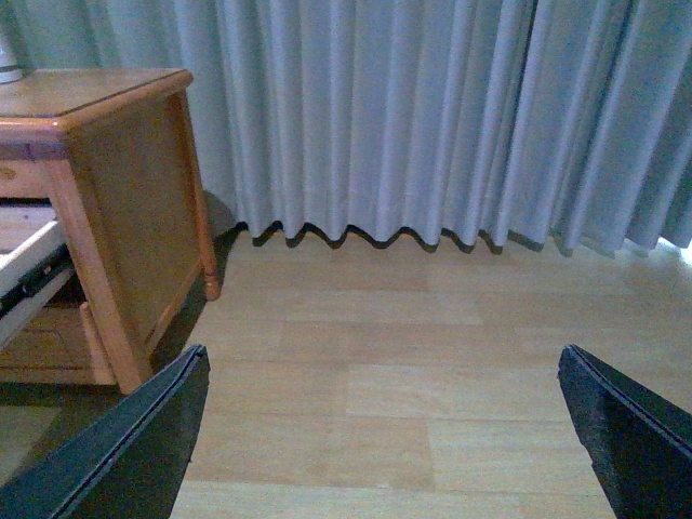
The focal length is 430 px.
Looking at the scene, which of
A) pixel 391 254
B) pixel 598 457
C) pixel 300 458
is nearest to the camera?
pixel 598 457

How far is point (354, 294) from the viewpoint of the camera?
105.6cm

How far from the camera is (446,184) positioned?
1102mm

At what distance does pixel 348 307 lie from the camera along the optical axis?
1.010 metres

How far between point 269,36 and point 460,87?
44.1 cm

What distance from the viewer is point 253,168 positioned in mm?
1098

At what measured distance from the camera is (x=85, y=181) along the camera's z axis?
0.511 meters

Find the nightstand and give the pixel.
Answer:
(131, 207)

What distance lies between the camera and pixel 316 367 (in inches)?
33.31

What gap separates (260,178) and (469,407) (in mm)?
750

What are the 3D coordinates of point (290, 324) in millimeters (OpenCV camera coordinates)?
(-124, 134, 957)

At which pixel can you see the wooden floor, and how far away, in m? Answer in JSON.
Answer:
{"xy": [454, 304], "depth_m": 1.017}

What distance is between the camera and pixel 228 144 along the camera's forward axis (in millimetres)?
1080

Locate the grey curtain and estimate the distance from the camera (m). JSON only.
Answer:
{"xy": [433, 120], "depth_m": 1.037}

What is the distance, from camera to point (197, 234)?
92.8cm

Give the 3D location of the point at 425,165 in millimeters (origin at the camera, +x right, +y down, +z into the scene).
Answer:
(202, -252, 1099)

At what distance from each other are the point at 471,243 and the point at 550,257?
0.222m

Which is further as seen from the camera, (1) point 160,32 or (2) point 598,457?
(1) point 160,32

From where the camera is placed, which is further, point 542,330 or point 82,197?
point 542,330

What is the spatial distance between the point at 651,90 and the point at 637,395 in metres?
1.151
